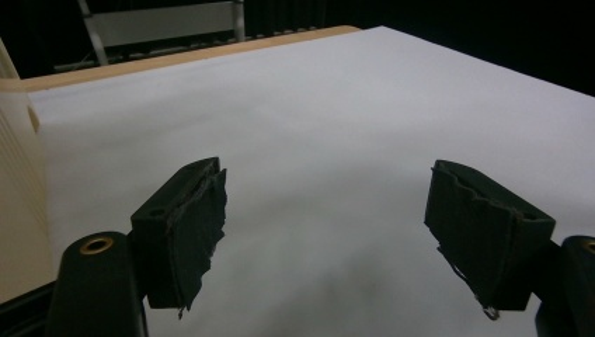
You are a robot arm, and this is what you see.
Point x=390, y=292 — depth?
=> 19.0 cm.
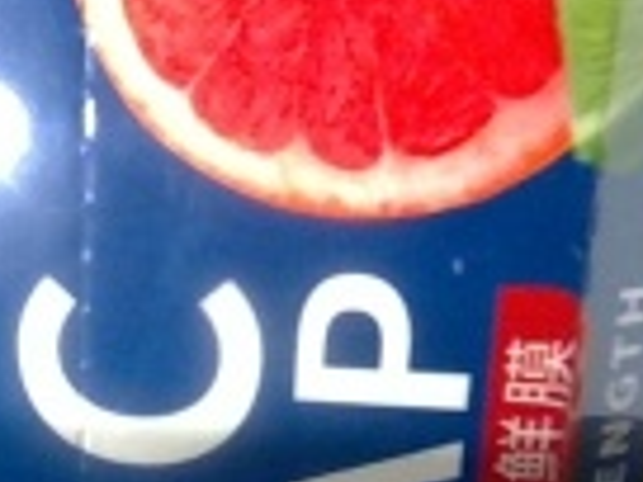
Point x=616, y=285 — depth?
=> 5.7 cm.
